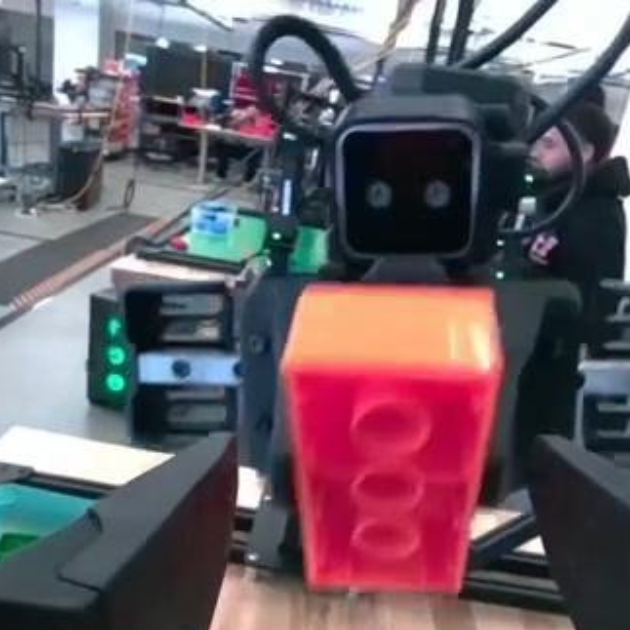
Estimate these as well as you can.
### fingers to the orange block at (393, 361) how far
About 0.023 meters straight-line.

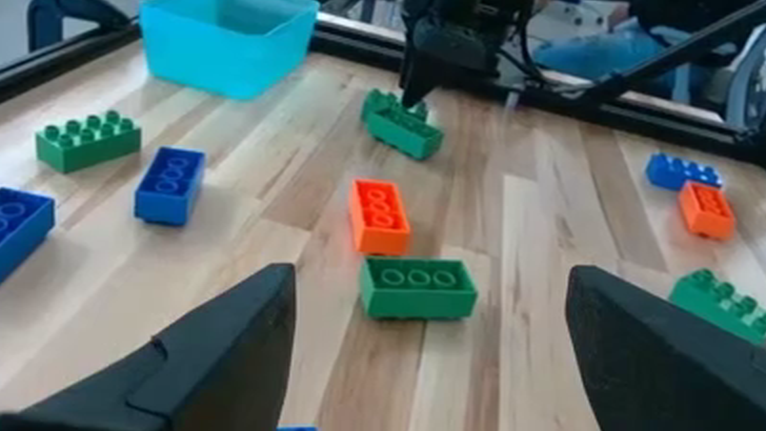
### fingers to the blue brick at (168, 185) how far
About 0.326 meters straight-line.

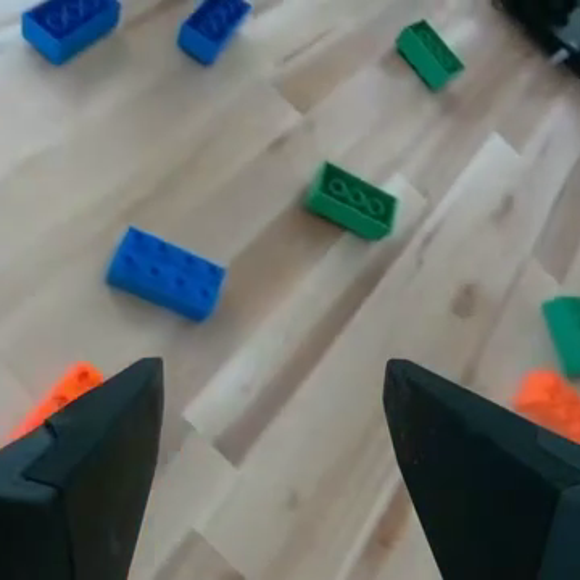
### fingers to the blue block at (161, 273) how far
About 0.204 meters straight-line.

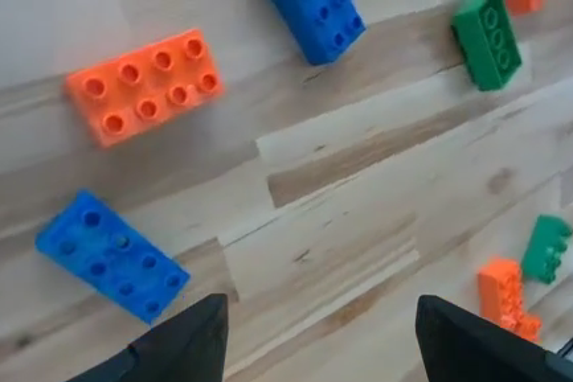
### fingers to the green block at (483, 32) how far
About 0.289 meters straight-line.

